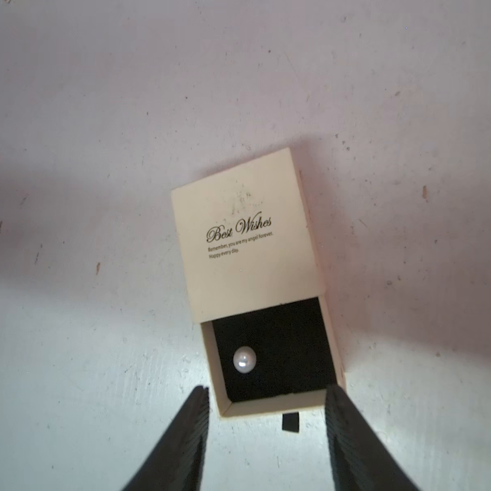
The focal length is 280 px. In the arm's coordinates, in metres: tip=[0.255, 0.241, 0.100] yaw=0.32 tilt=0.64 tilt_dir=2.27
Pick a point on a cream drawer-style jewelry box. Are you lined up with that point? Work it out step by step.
Cream drawer-style jewelry box: pixel (255, 285)
Spot straight below the gripper: (298, 353)
Error right in the picture ≈ -0.022 m
Error up in the picture ≈ 0.036 m
Picture right, in the arm's axes = (cos(yaw), sin(yaw)) = (cos(0.32), sin(0.32)) = (0.949, 0.315)
Picture up, in the arm's axes = (-sin(yaw), cos(yaw)) = (-0.315, 0.949)
Move = error right * picture right + error up * picture up = -0.022 * (0.949, 0.315) + 0.036 * (-0.315, 0.949) = (-0.032, 0.027) m
New position = tip + move = (0.255, 0.241) + (-0.032, 0.027) = (0.223, 0.268) m
Length of the move = sqrt((-0.032)^2 + 0.027^2) = 0.042 m
Lined up (within 0.02 m)? 0.042 >= 0.02, so no
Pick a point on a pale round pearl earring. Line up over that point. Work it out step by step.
Pale round pearl earring: pixel (244, 359)
Spot straight below the gripper: (298, 353)
Error right in the picture ≈ -0.031 m
Error up in the picture ≈ -0.004 m
Picture right, in the arm's axes = (cos(yaw), sin(yaw)) = (cos(0.32), sin(0.32)) = (0.949, 0.315)
Picture up, in the arm's axes = (-sin(yaw), cos(yaw)) = (-0.315, 0.949)
Move = error right * picture right + error up * picture up = -0.031 * (0.949, 0.315) + (-0.004) * (-0.315, 0.949) = (-0.028, -0.014) m
New position = tip + move = (0.255, 0.241) + (-0.028, -0.014) = (0.227, 0.227) m
Length of the move = sqrt((-0.028)^2 + (-0.014)^2) = 0.031 m
Lined up to begin with (within 0.02 m)? 0.031 >= 0.02, so no
